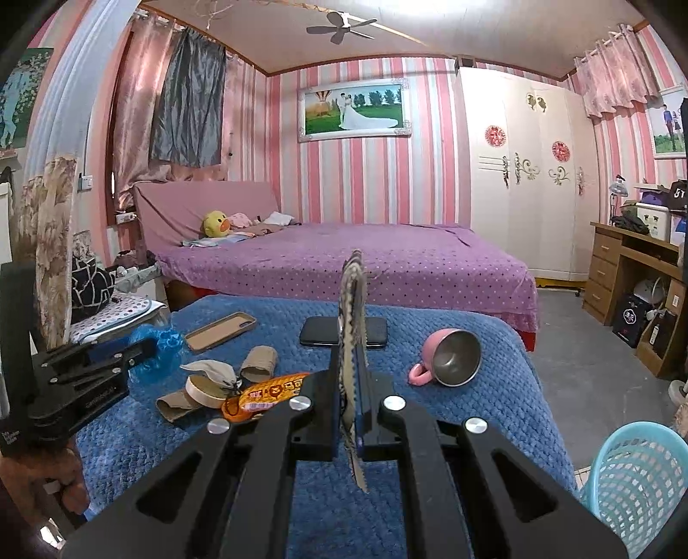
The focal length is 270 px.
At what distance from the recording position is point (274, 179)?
311.0 cm

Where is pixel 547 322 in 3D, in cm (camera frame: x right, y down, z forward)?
(142.3, 28.1, 144.8)

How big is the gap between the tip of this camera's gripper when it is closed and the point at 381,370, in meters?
0.268

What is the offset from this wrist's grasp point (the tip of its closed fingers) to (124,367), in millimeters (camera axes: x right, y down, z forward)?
(-156, 24, 3)

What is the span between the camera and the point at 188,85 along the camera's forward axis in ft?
4.549

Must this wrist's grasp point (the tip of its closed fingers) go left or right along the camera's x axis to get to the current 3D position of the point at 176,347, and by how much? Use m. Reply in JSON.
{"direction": "left", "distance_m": 0.144}

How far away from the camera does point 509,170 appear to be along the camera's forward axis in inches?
75.58

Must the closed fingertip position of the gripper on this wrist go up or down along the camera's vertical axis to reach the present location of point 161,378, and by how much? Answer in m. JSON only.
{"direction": "down", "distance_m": 0.047}

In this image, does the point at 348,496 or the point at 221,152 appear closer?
the point at 348,496

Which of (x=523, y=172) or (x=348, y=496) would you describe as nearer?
(x=348, y=496)

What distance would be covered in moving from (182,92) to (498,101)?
2.742 m

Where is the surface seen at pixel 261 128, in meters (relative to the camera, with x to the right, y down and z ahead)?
(-1.047, -1.943, 2.820)

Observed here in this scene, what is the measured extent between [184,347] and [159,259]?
1307 mm

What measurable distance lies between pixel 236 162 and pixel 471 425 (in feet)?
9.857

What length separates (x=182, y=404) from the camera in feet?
0.843

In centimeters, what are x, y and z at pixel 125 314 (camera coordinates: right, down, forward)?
(-70.3, 10.2, 63.1)

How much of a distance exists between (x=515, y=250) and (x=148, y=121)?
3.208m

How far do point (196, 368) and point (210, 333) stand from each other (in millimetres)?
178

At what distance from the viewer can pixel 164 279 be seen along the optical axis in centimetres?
138.6

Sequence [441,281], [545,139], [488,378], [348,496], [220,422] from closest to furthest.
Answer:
1. [220,422]
2. [348,496]
3. [488,378]
4. [441,281]
5. [545,139]

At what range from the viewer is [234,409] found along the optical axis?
0.279m

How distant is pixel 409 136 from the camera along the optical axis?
101.89 inches

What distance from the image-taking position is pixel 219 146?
195.9cm

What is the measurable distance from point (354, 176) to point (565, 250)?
8.050ft

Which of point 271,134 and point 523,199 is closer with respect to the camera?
point 523,199

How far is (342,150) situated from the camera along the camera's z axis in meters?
2.817

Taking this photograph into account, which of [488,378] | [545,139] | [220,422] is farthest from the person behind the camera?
[545,139]
